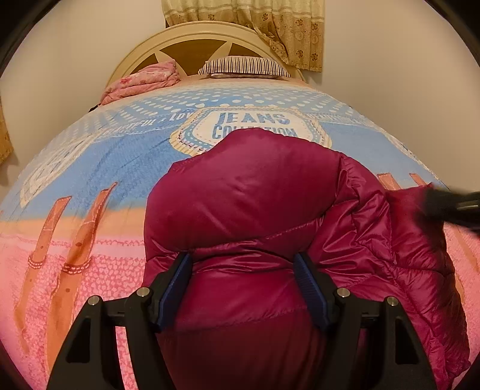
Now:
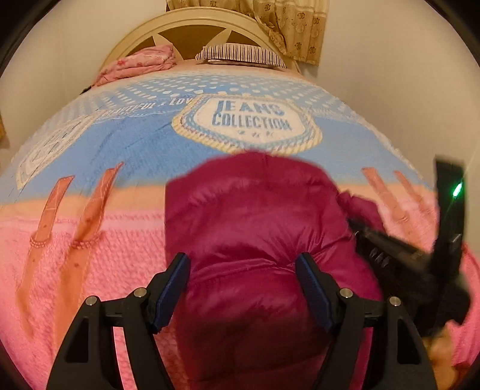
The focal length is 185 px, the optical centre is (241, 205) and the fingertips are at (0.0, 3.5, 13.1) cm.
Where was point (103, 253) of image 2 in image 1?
[91, 280]
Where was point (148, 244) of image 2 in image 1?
[137, 274]
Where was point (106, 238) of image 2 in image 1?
[96, 265]
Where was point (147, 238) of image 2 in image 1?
[136, 266]
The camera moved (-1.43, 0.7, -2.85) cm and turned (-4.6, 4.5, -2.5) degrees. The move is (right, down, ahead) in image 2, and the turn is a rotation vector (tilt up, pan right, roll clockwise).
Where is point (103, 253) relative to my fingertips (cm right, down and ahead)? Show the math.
Match in image 1: (91, 280)
Lens distortion: too large to triangulate
Depth ≈ 14.3 cm
Right of the camera ≈ -13.9 cm
Down from the camera ≈ 4.8 cm
Offset = (right, down, depth) - fingertips = (-13.9, 4.8, 14.3) - (0.0, 3.5, 13.1) = (-13.9, 1.3, 1.2) cm
Would closing now pinch that exact spot? no
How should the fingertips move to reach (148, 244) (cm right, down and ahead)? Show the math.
Match in image 1: (137, 274)
Lens distortion: too large to triangulate
Depth ≈ 16.0 cm
Right of the camera ≈ -8.9 cm
Down from the camera ≈ 3.8 cm
Offset = (right, down, depth) - fingertips = (-8.9, 3.8, 16.0) - (0.0, 3.5, 13.1) = (-8.9, 0.3, 2.9) cm
Would closing now pinch that exact spot? no
